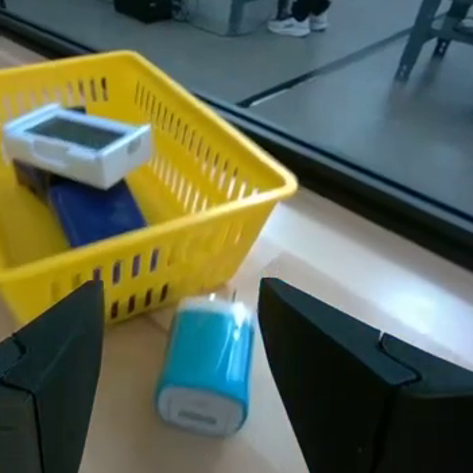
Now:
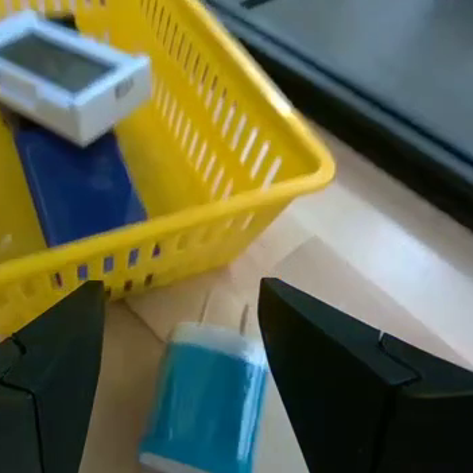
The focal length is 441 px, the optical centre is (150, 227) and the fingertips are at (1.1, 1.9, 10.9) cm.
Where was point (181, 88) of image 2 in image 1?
[173, 152]
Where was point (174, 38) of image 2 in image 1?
[165, 116]
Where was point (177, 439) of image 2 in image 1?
[185, 372]
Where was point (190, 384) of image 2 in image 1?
[192, 334]
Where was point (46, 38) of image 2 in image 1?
[69, 119]
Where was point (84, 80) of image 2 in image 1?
[104, 142]
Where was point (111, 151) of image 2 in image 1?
[125, 196]
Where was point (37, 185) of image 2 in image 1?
[68, 221]
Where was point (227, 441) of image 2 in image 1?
[224, 367]
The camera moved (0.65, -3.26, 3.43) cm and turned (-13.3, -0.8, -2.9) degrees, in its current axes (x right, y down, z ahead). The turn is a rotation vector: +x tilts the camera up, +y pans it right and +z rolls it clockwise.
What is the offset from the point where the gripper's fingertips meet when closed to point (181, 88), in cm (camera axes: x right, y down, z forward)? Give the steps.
Same point in image 1: (173, 152)
Lens distortion: small
Without the rotation = (173, 152) rotated by (13.3, 0.8, 2.9) degrees = (188, 42)
Disparity in y = 42 - 88 = -46 px
Pixels from centre = 42 - 227 = -185 px
Depth = (focal length · move down - pixels from centre · move ahead) / disparity = (441 · (-3.26) - (-185) · 3.43) / (-46) = (-1437.66 - (-634.55)) / (-46) = -803.11 / (-46) = 17.5 cm
Right of the camera = (x - centre x) · depth / focal length = (181 - 150) · 17.5 / 441 = 1.2 cm
Down from the camera = (y - centre y) · depth / focal length = (88 - 227) · 17.5 / 441 = -5.5 cm
From the fingertips = (right, down, depth) - fingertips = (1.2, -5.5, 17.5) - (1.1, 1.9, 10.9) = (0.1, -7.4, 6.6) cm
Between the fingers? no
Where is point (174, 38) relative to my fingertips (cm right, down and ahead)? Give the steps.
Same point in image 1: (165, 116)
Lens distortion: small
Without the rotation = (165, 116) rotated by (13.3, 0.8, 2.9) degrees = (182, -1)
Disparity in y = -1 - 38 = -39 px
Pixels from centre = -1 - 227 = -228 px
Depth = (focal length · move down - pixels from centre · move ahead) / disparity = (441 · (-3.26) - (-228) · 3.43) / (-39) = (-1437.66 - (-782.04)) / (-39) = -655.62 / (-39) = 16.8 cm
Right of the camera = (x - centre x) · depth / focal length = (174 - 150) · 16.8 / 441 = 0.9 cm
Down from the camera = (y - centre y) · depth / focal length = (38 - 227) · 16.8 / 441 = -7.2 cm
From the fingertips = (right, down, depth) - fingertips = (0.9, -7.2, 16.8) - (1.1, 1.9, 10.9) = (-0.2, -9.1, 5.9) cm
Between the fingers? no
